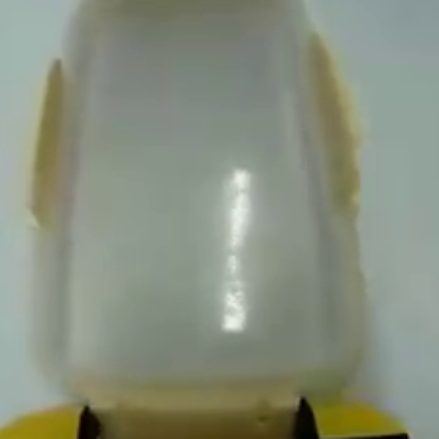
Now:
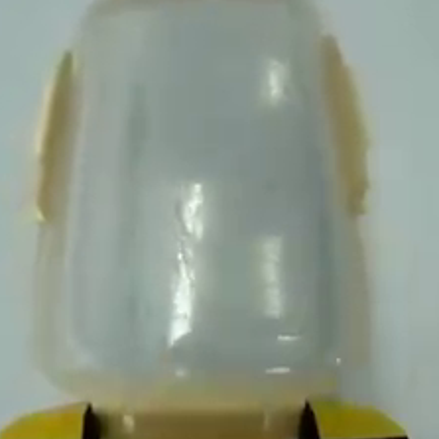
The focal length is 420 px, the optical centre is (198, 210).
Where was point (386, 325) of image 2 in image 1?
out of view
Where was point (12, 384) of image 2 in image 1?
out of view
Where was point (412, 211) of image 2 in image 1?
out of view
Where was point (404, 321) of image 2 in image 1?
out of view
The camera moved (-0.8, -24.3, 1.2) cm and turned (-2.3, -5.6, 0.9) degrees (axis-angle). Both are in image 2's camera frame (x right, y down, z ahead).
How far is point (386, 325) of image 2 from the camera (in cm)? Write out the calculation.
Same point in image 1: out of view, so can't triangulate
Depth: about 18.2 cm
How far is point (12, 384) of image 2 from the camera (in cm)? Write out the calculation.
Same point in image 1: out of view, so can't triangulate
Depth: about 20.5 cm
